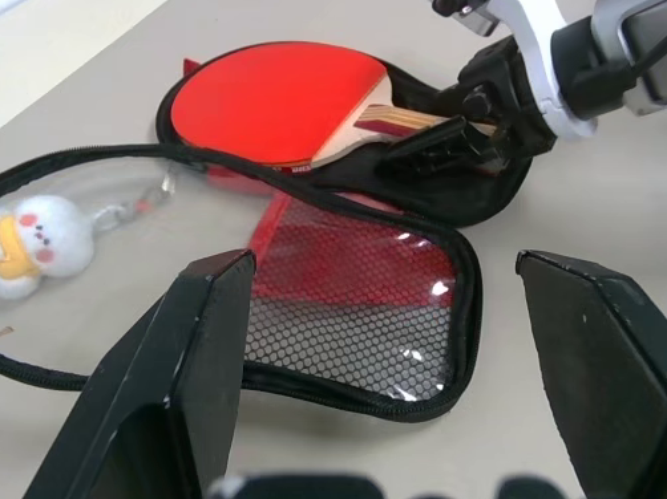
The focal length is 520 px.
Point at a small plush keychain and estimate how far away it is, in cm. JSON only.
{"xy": [16, 246], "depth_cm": 26.3}
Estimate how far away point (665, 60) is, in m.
0.210
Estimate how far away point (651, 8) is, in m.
0.206
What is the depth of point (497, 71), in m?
0.257
